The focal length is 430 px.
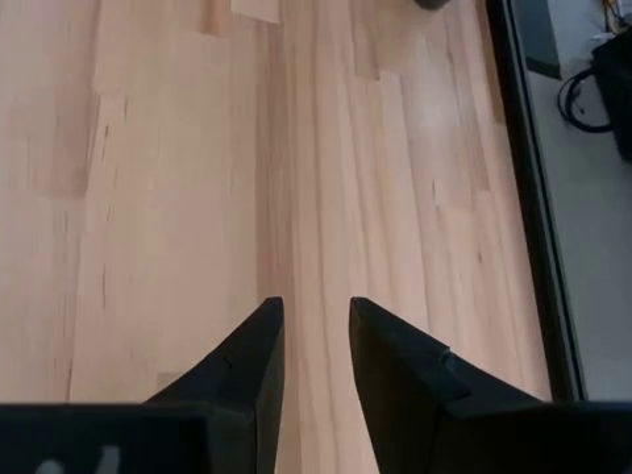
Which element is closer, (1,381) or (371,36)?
(1,381)

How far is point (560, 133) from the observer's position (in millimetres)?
1991

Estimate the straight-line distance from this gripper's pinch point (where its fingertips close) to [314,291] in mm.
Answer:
198

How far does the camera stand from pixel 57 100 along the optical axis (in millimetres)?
253

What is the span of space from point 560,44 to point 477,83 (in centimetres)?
212.9

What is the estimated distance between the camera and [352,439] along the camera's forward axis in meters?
0.294

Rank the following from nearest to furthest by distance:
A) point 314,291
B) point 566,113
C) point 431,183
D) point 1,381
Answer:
point 1,381 → point 314,291 → point 431,183 → point 566,113

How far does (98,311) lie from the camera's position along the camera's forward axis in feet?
0.777

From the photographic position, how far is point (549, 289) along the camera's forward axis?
0.407 meters

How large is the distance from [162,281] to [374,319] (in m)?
0.199

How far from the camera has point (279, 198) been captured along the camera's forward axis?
31.1cm

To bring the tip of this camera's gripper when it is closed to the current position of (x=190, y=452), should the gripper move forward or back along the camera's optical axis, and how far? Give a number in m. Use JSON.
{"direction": "back", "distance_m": 0.075}

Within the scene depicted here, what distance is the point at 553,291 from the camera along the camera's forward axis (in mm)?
403

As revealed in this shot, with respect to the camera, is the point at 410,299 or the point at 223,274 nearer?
the point at 223,274

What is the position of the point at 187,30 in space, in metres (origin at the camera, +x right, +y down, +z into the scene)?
(-0.095, -0.152, 0.307)

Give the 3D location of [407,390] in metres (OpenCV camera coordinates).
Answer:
(0.015, 0.025, 0.072)

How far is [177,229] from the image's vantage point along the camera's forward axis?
270mm

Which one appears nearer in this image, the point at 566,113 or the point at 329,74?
the point at 329,74

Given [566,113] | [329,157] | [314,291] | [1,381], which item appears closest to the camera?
[1,381]

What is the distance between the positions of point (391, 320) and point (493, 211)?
14.12 inches

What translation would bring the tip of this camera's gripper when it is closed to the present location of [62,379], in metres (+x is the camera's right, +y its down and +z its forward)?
(-0.140, 0.059, 0.111)

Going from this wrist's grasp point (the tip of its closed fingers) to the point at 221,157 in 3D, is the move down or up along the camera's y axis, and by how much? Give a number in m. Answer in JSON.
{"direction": "up", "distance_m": 0.076}

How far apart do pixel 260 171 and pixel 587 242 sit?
1.990 meters

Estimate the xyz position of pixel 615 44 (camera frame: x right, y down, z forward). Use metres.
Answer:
(1.353, -0.875, 2.047)

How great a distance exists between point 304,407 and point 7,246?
0.206 m

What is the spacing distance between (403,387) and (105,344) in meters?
0.214

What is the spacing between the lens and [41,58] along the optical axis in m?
0.254
